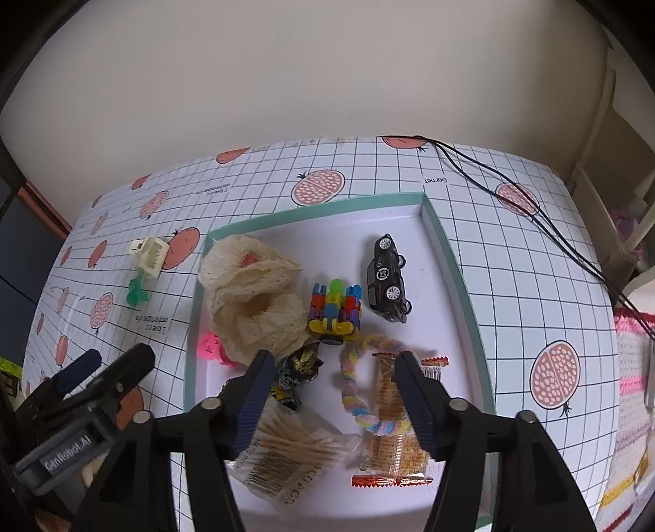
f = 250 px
* **estimated 3D distance, the point at (x=295, y=327) to the point at (x=121, y=290) (millimetres):** 281
* **the point at (x=121, y=290) camera range (millimetres):** 260
* **greater camera distance (the point at (x=250, y=266), the point at (x=329, y=238)):** point at (x=329, y=238)
* **the point at (x=486, y=208) depth estimate (millimetres):** 231
* **more remote of the point at (x=295, y=327) and the point at (x=180, y=305):** point at (x=180, y=305)
